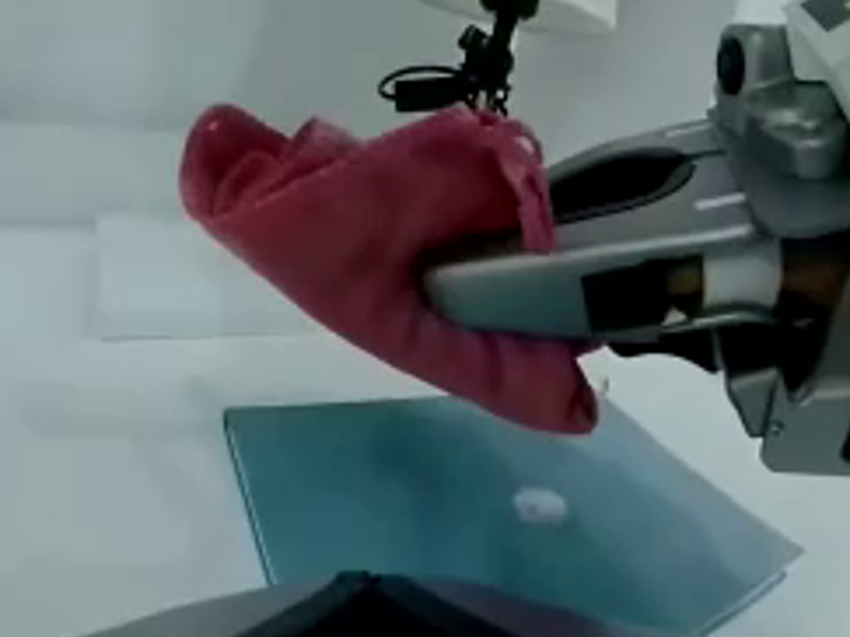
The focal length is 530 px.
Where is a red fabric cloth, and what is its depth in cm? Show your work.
Position in the image: (334, 218)
Edges: (362, 345), (470, 109)
Size in the image = √((470 − 362)² + (345 − 109)²) = 260 px
True size ≈ 8.1 cm
Distance = focal length × true size ÷ size in the image = 530 × 8.1 ÷ 260 = 16.5 cm
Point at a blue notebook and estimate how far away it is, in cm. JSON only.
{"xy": [606, 530], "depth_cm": 18.3}
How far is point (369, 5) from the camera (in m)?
0.442
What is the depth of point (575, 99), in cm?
45.6
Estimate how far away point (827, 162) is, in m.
0.092
